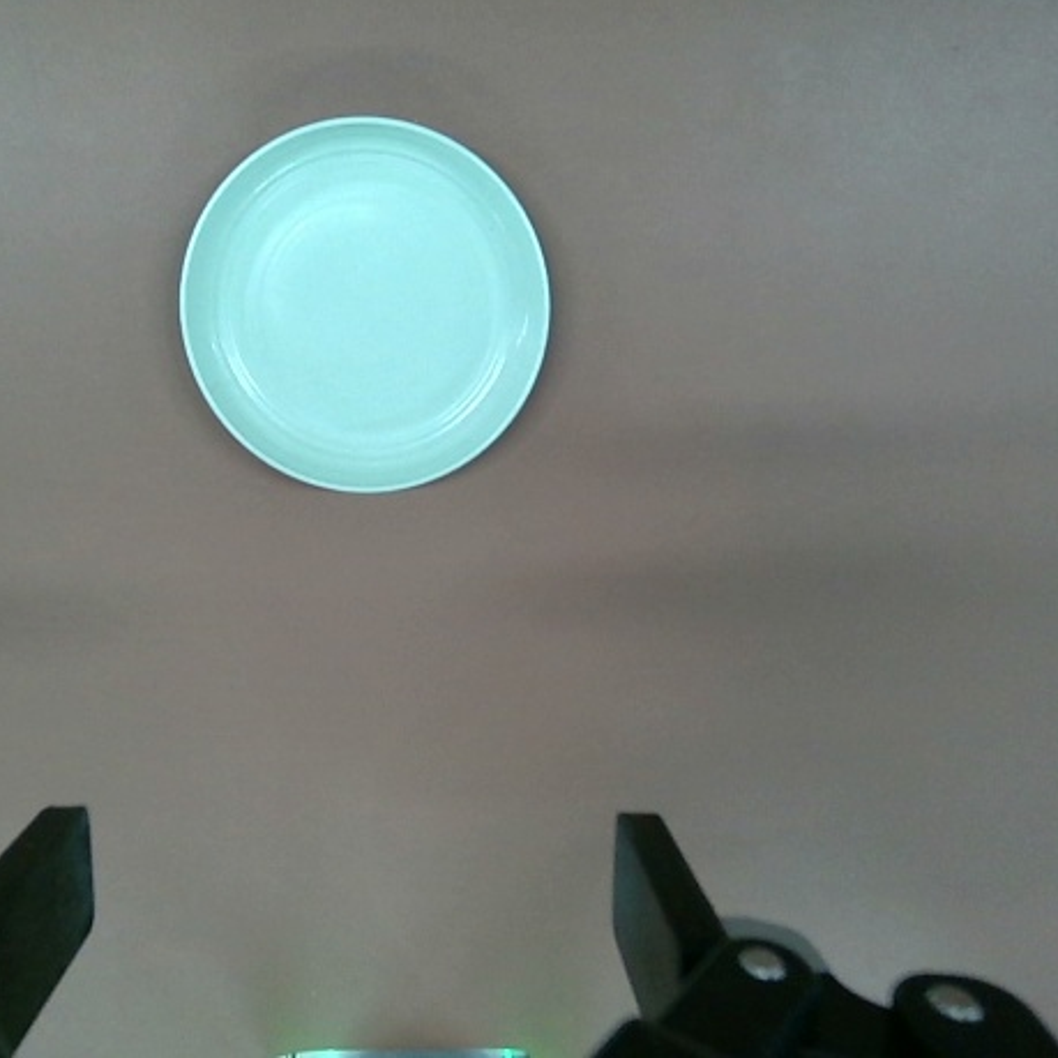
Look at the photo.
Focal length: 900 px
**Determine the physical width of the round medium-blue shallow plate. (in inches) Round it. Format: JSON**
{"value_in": 8}

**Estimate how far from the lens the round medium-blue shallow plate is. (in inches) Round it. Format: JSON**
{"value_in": 19}

